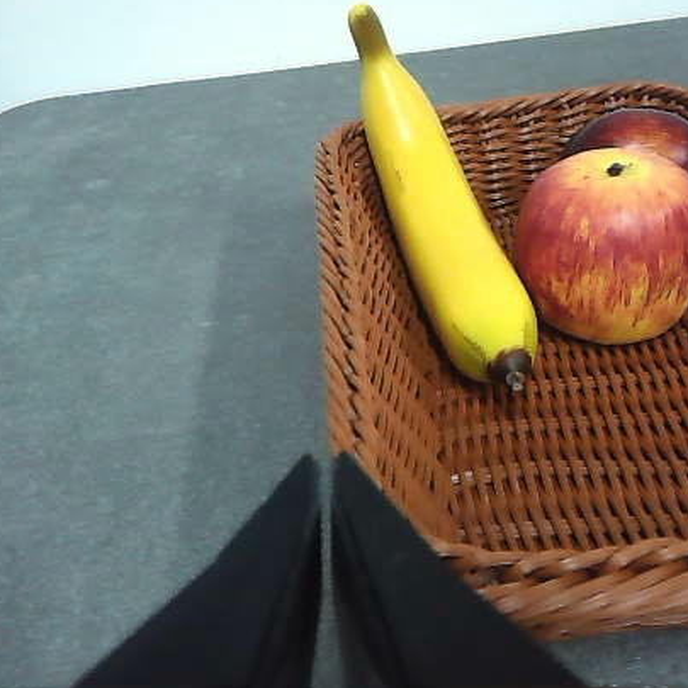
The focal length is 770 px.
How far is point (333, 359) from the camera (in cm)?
23.9
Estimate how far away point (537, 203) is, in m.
0.301
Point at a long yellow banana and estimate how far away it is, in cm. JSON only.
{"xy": [474, 298], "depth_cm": 27.6}
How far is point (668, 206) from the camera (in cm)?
27.6
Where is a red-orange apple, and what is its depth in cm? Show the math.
Pixel: (610, 235)
Edge pixels: (609, 148), (609, 344)
Apparent size = 344 - 148 = 196 px
Real size: about 7.6 cm
Distance from the camera = focal length * real size / apparent size = 770 * 7.6 / 196 = 29.9 cm
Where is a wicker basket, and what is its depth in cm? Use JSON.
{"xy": [666, 481], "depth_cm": 25.2}
